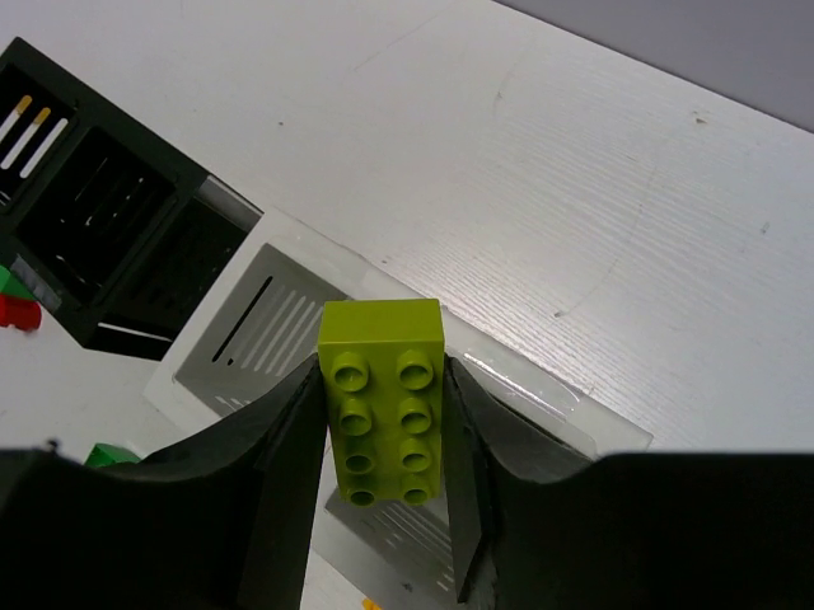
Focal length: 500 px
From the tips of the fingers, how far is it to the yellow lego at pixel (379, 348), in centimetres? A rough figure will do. Estimated at 2 centimetres.
